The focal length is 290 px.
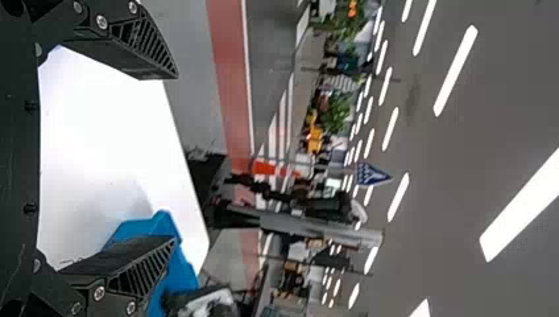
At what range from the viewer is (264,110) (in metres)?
4.65

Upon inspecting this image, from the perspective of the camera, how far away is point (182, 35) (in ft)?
6.62

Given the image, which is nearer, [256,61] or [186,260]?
[186,260]

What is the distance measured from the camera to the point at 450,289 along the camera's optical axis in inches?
128.41

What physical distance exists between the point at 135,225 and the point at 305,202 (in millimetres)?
1581

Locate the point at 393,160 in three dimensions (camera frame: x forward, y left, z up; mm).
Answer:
(6867, -2742, -75)

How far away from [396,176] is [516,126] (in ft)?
13.01

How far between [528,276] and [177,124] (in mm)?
2884

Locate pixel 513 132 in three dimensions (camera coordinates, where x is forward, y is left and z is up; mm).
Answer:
(2572, -2128, 225)

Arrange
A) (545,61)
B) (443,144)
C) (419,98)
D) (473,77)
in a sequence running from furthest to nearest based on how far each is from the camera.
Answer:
(419,98) → (443,144) → (473,77) → (545,61)

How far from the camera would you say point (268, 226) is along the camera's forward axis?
2077mm

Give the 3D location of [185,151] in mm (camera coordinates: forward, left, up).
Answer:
(2301, 763, 50)

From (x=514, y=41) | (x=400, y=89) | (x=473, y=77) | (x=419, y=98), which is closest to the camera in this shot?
(x=514, y=41)

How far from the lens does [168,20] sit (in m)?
1.82

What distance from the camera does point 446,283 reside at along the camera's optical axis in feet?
11.08

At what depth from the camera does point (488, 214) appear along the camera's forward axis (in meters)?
2.77

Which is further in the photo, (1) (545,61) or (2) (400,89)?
(2) (400,89)

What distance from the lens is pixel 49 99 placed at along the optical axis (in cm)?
33.2

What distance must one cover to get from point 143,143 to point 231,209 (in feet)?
5.46

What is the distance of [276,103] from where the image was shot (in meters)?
5.50

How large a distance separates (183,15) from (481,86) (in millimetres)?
3283

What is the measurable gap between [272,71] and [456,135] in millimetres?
2931

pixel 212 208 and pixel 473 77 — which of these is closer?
pixel 212 208
